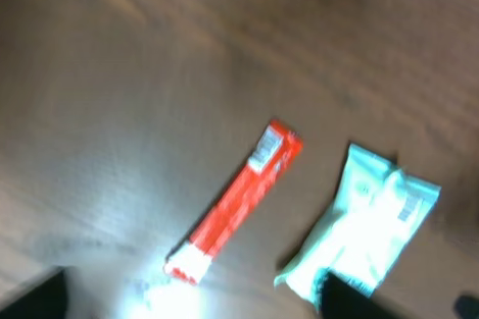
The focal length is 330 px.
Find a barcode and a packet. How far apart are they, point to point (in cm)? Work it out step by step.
Barcode: pixel (269, 143), depth: about 26.5 cm
Packet: pixel (367, 225), depth: about 25.7 cm
Gap in the image plane: about 9.9 cm
Depth gap = 26.5 - 25.7 = 0.8 cm
Total distance = sqrt(gap in the image plane^2 + depth gap^2) = sqrt(9.9^2 + 0.8^2) = 9.9 cm
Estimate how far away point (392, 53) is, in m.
0.26
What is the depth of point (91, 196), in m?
0.29
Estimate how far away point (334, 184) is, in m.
0.28
